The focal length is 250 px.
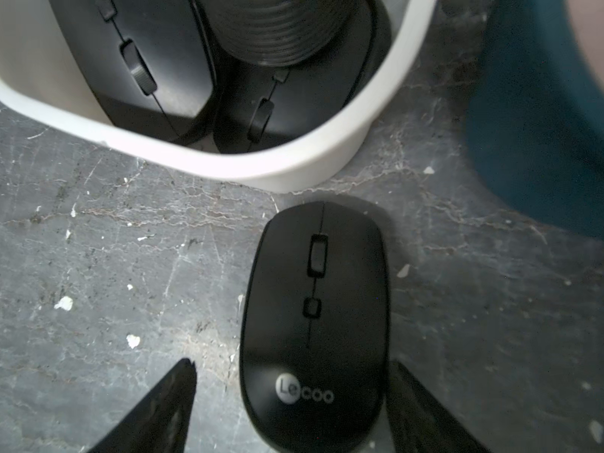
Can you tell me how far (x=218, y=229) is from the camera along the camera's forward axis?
13.4cm

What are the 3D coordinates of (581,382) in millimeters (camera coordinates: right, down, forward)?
(107, 56, 102)

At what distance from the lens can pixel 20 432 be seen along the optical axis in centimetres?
13.9

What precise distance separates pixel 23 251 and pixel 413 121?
241 millimetres

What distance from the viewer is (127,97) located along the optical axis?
9.9 cm

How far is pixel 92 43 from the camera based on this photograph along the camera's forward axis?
95 millimetres

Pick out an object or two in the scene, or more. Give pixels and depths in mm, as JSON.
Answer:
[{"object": "grey floor", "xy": [100, 255], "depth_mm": 144}, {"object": "loose black mouse", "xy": [316, 314], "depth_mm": 94}, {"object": "white box", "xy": [218, 169], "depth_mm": 64}]

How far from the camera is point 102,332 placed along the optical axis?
13.8 cm

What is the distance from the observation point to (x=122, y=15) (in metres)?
0.089

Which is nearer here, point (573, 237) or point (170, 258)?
point (573, 237)

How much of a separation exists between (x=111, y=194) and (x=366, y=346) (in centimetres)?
15.9

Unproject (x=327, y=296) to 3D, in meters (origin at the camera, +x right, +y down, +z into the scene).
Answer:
(0.009, 0.025, 0.096)

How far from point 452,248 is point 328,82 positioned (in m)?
0.085

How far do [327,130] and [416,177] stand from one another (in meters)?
0.076

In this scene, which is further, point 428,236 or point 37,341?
point 37,341

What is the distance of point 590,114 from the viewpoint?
5.3 centimetres

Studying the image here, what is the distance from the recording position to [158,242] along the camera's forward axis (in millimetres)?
139

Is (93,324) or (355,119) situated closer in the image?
(355,119)
